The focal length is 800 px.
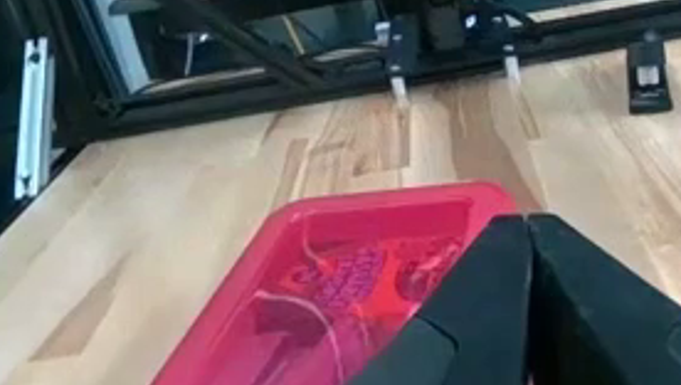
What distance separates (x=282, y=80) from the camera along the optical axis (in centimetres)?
76.3

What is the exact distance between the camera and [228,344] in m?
0.36

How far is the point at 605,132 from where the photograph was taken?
560 mm

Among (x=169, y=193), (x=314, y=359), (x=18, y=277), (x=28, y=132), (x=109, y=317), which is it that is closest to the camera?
(x=314, y=359)

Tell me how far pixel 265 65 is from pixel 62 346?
354mm

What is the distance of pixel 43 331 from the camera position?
0.50 metres

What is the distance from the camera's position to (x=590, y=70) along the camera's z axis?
2.209 ft

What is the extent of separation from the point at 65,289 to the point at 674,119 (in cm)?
42.6

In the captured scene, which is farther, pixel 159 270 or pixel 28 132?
pixel 28 132

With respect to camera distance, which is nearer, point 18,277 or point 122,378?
point 122,378

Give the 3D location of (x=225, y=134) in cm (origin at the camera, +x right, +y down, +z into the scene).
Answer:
(-10.0, -5.4, 73.8)

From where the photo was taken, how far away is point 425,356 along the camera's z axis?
0.07 meters

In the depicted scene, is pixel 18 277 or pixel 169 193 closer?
pixel 18 277

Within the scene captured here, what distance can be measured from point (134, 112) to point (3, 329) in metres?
0.33

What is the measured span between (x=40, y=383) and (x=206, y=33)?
15.27 inches

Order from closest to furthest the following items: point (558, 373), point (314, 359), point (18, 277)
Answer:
point (558, 373)
point (314, 359)
point (18, 277)

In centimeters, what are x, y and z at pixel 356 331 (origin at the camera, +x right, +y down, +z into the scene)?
(0.9, 6.4, 38.3)

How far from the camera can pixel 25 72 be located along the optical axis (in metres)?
0.75

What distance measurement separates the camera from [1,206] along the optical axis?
2.316 ft

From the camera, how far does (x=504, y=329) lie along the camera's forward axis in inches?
2.81

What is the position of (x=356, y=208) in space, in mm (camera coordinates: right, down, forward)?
(10, 8, 444)

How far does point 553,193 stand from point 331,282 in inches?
6.55

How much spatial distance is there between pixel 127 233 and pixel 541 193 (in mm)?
292
